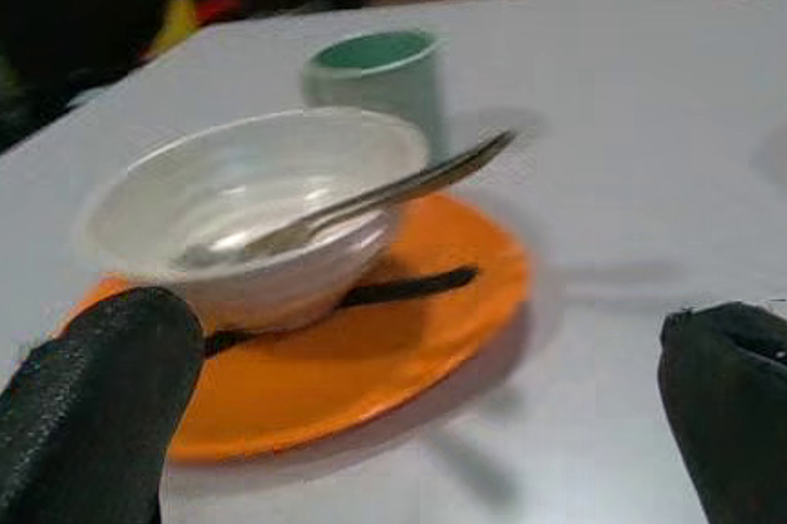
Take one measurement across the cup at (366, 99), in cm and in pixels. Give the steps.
True span ~ 7.8 cm
Endpoints: (310, 104), (438, 93)
Span in the image = sqrt((438 - 310)**2 + (104 - 93)**2) = 128 px
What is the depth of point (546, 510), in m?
0.251
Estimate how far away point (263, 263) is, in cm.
28.4
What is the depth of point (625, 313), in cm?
32.2
